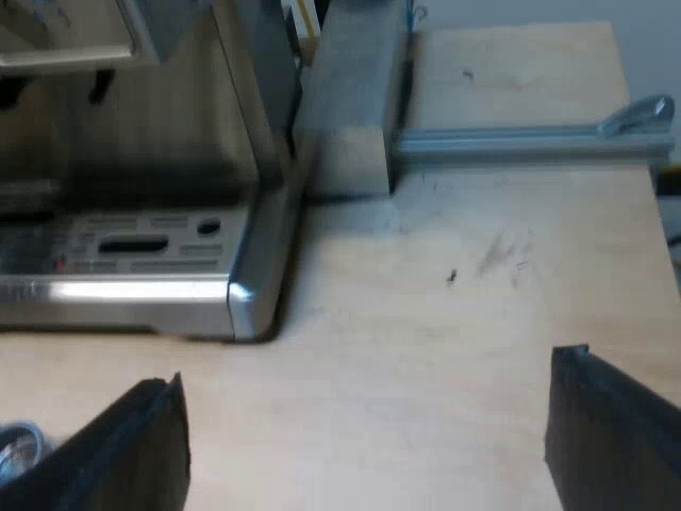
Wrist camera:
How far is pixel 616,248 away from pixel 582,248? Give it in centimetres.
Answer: 2.5 cm
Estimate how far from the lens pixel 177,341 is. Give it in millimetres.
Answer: 504 mm
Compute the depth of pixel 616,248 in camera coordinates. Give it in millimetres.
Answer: 510 mm
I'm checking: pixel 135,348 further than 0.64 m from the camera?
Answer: No
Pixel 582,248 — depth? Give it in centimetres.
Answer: 51.4 cm
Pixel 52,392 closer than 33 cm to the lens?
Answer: No
